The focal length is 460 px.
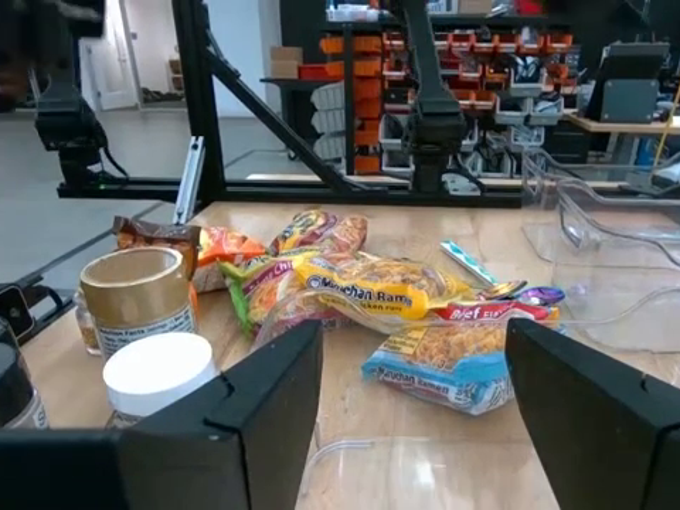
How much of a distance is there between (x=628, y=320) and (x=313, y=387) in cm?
43.1

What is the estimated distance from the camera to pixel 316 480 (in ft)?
0.925

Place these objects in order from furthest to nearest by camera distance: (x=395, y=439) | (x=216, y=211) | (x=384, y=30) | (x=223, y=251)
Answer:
1. (x=384, y=30)
2. (x=216, y=211)
3. (x=223, y=251)
4. (x=395, y=439)

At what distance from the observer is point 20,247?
2.428 meters

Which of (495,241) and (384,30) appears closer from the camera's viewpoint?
(495,241)

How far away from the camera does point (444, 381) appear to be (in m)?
0.309

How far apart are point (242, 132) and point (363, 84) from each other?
68.89 inches

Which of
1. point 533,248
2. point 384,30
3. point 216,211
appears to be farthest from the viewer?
point 384,30

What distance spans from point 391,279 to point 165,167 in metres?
2.961

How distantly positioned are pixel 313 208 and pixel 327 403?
0.441 m

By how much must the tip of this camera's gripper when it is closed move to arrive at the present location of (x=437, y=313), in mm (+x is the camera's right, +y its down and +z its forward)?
(57, 26, 239)

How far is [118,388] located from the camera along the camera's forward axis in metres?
0.212

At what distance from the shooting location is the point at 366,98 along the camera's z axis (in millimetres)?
2673

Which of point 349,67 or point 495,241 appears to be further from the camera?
point 349,67

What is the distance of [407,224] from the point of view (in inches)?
26.41

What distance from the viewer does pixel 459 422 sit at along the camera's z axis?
0.318 meters

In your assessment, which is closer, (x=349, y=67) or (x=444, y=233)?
(x=444, y=233)

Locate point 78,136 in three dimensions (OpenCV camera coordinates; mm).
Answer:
(-391, -178, 710)

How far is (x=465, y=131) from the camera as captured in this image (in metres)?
0.699

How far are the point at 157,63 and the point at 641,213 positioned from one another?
5.222 m

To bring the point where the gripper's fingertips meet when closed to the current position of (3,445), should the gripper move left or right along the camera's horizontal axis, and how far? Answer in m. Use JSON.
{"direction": "left", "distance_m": 0.043}

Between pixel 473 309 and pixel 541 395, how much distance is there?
0.249 metres

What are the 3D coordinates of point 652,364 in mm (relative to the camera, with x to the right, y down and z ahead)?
(259, 91, 363)

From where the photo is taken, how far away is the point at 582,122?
2.183 m

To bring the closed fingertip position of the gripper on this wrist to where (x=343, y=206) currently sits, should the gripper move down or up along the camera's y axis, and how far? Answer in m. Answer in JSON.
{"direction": "up", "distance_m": 0.099}

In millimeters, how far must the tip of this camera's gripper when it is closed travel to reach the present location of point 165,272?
214

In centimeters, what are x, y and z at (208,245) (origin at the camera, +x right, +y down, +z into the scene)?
(-12.0, -0.8, 43.2)
